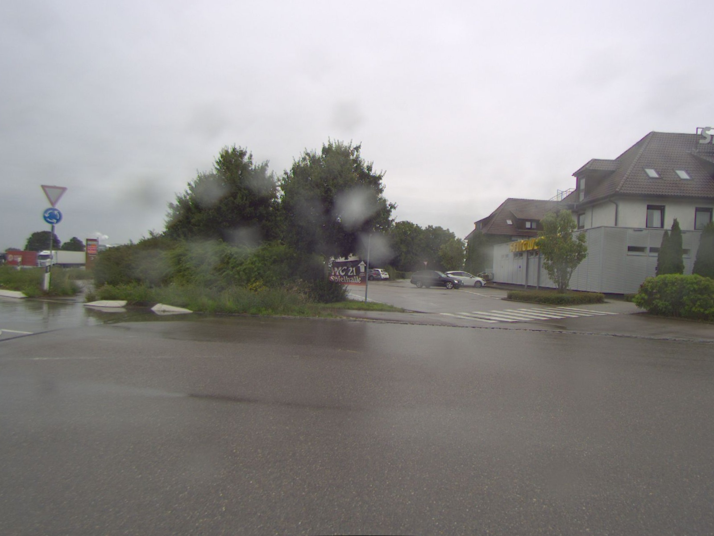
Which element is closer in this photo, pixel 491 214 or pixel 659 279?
pixel 659 279

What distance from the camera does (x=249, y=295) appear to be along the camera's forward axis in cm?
1342

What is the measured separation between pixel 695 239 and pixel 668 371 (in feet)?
65.2

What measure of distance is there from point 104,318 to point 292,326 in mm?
5849

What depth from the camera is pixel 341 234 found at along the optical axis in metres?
16.9

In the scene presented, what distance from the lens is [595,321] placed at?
43.3 ft

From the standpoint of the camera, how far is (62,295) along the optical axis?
1627cm

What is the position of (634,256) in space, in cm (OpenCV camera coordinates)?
(1538, -60, 2404)

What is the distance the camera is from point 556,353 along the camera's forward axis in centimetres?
743

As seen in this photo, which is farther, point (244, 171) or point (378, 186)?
point (244, 171)

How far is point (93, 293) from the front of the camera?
14.0 m

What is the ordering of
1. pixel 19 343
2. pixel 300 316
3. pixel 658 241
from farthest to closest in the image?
pixel 658 241 → pixel 300 316 → pixel 19 343

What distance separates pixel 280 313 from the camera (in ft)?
41.7

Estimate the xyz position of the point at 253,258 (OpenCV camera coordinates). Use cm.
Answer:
(-432, -36, 1844)

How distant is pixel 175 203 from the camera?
2940 centimetres

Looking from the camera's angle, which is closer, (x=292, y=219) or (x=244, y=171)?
(x=292, y=219)

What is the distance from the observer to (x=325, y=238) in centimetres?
1744

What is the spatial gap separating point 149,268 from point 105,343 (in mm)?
14177

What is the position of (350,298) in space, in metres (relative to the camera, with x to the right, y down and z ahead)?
(-0.26, 1.16, 17.32)

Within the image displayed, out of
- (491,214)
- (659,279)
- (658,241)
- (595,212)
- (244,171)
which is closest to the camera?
(659,279)

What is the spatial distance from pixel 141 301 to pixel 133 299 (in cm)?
32

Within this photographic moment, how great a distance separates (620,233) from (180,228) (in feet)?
86.6

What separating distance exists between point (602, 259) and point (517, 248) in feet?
42.8
